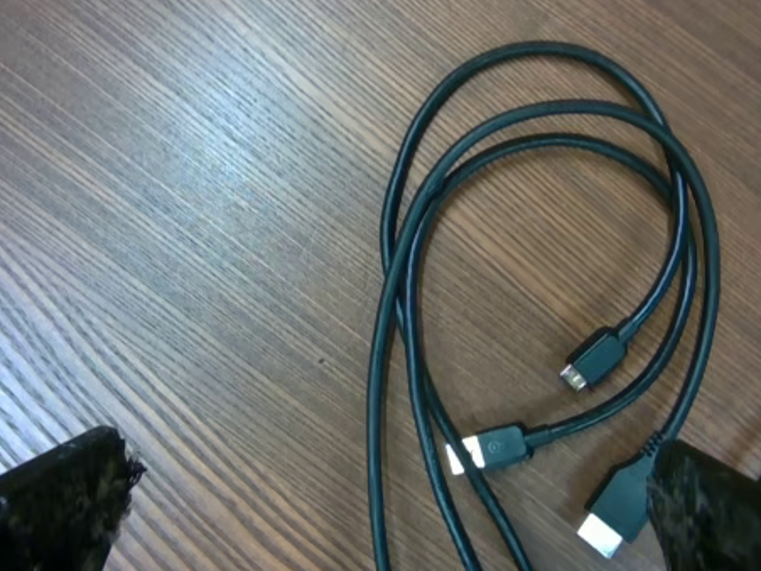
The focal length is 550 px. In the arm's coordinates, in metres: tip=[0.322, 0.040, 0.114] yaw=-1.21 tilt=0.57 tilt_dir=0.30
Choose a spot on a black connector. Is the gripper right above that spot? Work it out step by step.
Black connector: at (599, 353)
Spot straight below the gripper: (380, 388)
Gap right in the image: about 0.086 m
Gap up in the image: about 0.015 m
Image right, in the arm's axes = (cos(yaw), sin(yaw)) = (cos(-1.21), sin(-1.21)) = (0.353, -0.936)
Image up, in the arm's axes = (-sin(yaw), cos(yaw)) = (0.936, 0.353)
Move = gap right * image right + gap up * image up = 0.086 * (0.353, -0.936) + 0.015 * (0.936, 0.353) = (0.044, -0.075) m
New position = tip + move = (0.322, 0.040) + (0.044, -0.075) = (0.366, -0.035) m
Distance to move = sqrt(0.044^2 + (-0.075)^2) = 0.087 m
Lined up (within 0.02 m)? 0.087 >= 0.02, so no
